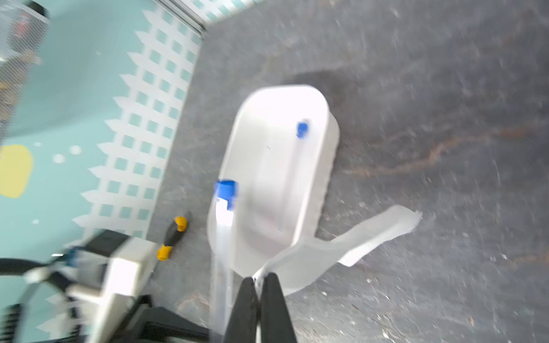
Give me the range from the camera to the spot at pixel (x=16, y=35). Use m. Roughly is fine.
Around 0.36 m
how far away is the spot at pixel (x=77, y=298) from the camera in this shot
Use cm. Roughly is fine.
Around 17 cm
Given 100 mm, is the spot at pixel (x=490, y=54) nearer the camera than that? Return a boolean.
False
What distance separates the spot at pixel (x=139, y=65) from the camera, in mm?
Around 624 mm
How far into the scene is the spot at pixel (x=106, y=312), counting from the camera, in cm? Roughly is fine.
Around 17 cm
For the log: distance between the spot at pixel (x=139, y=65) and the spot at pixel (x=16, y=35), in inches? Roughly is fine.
Around 11 in
